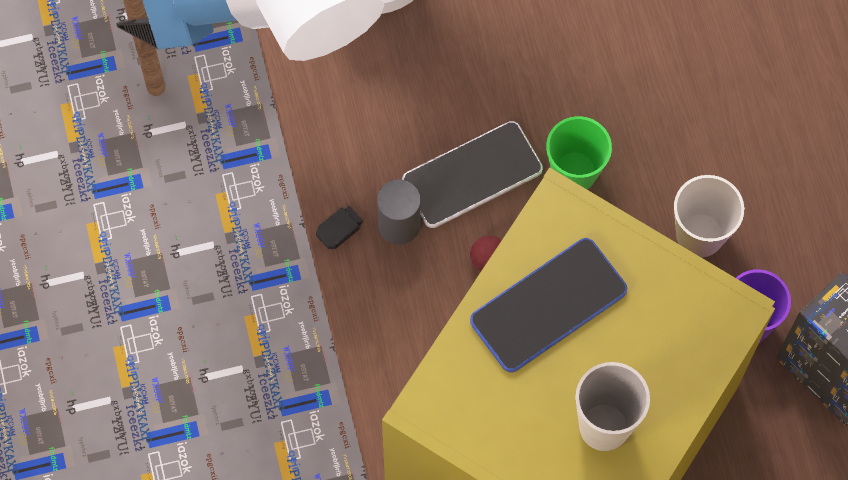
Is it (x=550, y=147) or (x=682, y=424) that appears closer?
(x=682, y=424)

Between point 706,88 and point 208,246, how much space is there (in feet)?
3.679

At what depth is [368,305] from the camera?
2.606 metres

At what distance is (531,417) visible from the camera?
2275 millimetres

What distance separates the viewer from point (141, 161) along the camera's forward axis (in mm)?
3646

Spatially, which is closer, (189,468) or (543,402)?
(543,402)

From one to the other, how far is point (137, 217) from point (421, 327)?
1108mm

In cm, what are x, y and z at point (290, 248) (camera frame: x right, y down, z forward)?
(-19.4, 1.2, 360.4)

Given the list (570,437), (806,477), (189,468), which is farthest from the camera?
(189,468)

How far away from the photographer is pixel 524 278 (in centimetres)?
230.9

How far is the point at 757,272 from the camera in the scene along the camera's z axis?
252.7 centimetres

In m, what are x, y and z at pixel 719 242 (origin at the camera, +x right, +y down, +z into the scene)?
(0.304, 0.003, 2.555)

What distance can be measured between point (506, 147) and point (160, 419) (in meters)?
1.045

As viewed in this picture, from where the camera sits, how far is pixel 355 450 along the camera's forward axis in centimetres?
350.8

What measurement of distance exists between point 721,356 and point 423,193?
468 millimetres

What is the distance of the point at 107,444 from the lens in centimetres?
351.0

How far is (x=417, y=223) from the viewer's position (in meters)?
2.596

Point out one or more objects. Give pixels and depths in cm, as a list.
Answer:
- cup [610,404]: 227.2 cm
